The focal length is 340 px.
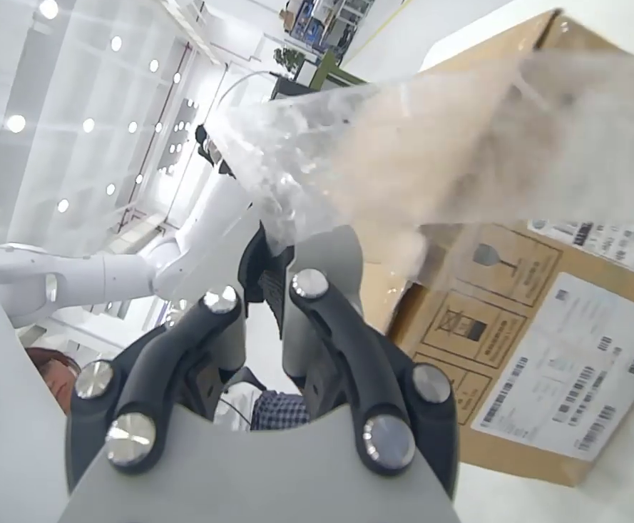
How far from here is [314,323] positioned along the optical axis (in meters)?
0.083

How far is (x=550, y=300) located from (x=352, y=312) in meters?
0.162

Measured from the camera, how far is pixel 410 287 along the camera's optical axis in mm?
190

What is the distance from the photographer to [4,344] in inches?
14.50

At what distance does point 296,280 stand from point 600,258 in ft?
0.624

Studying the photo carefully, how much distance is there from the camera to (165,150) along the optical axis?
6.297 meters

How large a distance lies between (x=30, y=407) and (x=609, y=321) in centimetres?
53.5

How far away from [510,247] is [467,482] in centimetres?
24.0

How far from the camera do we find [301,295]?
0.085 m

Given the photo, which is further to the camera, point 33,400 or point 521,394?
point 33,400

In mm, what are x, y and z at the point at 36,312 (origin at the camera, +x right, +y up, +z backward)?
(-481, -94, -534)

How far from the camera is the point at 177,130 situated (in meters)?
6.255

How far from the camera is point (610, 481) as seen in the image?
0.223m

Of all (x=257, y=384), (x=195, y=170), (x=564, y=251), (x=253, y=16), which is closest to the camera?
(x=564, y=251)

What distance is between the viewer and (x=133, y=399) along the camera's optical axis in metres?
0.063

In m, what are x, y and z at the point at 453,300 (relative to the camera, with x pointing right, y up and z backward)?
(0.069, -0.020, -0.187)

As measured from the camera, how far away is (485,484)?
30.4 centimetres

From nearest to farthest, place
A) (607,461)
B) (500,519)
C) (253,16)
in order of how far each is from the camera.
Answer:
(607,461) → (500,519) → (253,16)

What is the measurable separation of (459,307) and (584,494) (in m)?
0.161

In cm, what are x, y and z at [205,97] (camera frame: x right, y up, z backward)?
(-227.3, 324.3, -618.3)

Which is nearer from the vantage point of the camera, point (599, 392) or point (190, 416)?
point (190, 416)

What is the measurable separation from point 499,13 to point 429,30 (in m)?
2.800

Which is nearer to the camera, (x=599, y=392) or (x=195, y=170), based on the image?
(x=599, y=392)
